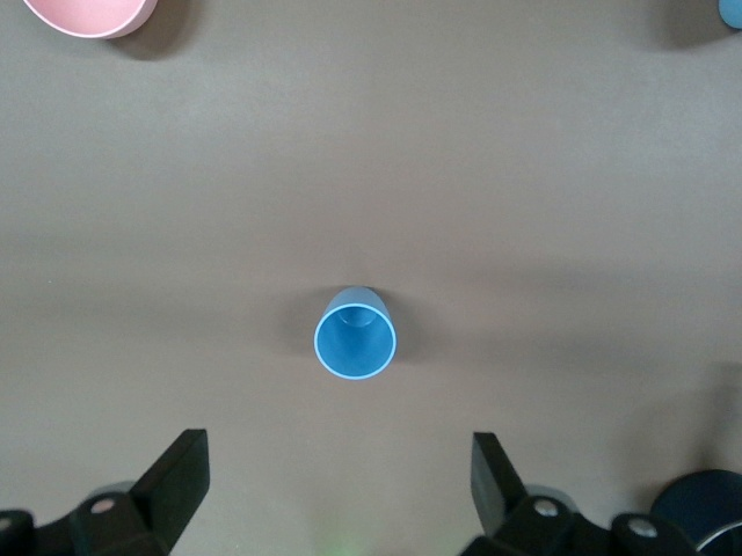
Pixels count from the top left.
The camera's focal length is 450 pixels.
the blue cup at pixel (x=355, y=334) along-axis offset from fingertips: 35.1 centimeters
